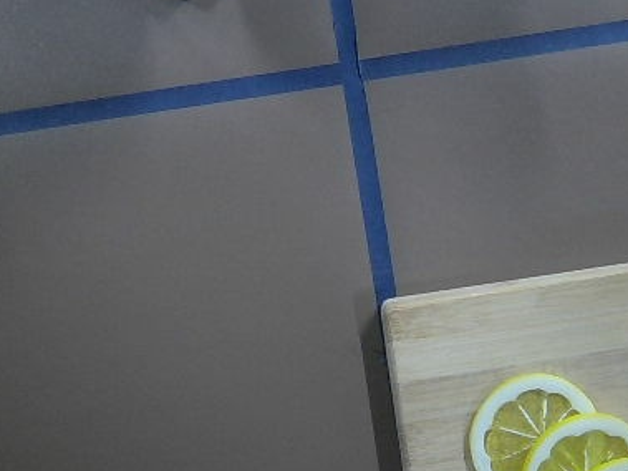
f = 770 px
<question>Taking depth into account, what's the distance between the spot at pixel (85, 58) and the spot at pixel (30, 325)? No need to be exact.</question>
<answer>It comes to 13 cm.</answer>
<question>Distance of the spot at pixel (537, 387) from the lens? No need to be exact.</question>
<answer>That's 35 cm.</answer>
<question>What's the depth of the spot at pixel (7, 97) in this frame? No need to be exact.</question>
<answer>The camera is 36 cm from the spot at pixel (7, 97).</answer>
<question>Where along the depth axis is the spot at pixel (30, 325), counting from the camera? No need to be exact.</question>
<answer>Around 37 cm.</answer>
